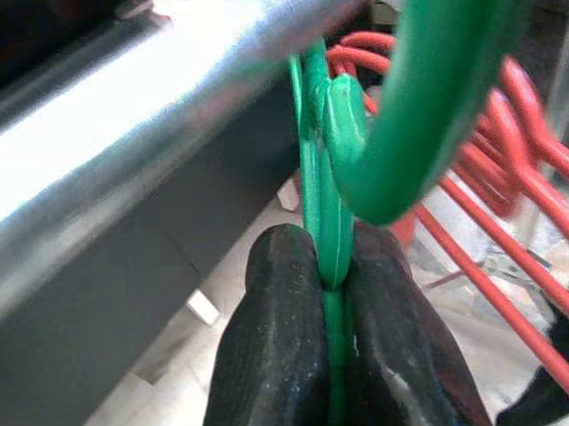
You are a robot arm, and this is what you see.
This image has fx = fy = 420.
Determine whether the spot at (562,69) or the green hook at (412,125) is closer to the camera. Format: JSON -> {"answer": "green hook at (412,125)"}
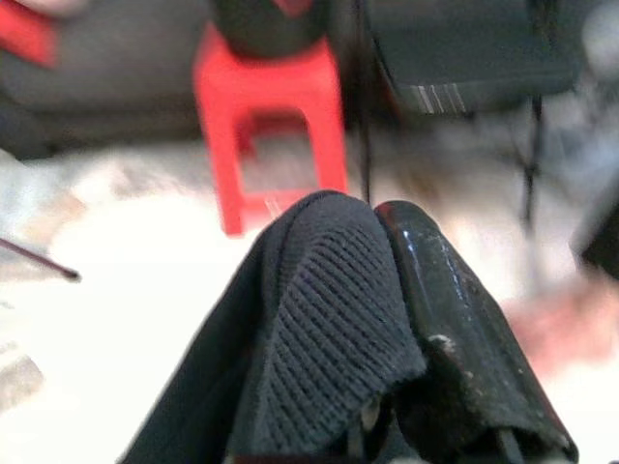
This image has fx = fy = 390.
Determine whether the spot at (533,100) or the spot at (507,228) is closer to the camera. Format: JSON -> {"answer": "spot at (533,100)"}
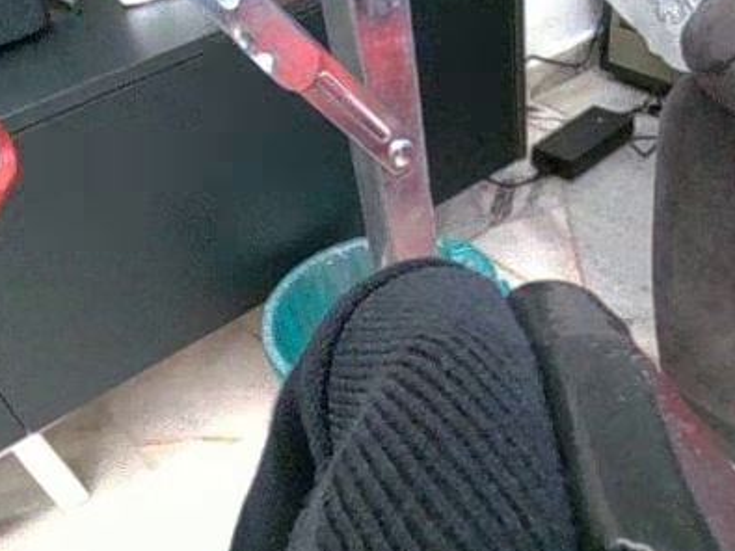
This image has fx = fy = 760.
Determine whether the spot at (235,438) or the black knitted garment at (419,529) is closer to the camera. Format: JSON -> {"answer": "black knitted garment at (419,529)"}
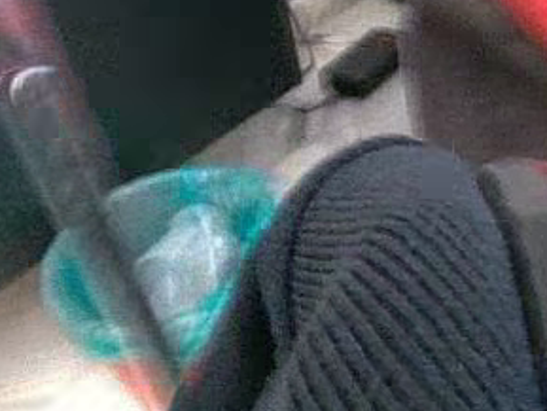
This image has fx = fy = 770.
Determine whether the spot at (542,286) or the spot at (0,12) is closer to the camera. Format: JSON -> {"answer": "spot at (542,286)"}
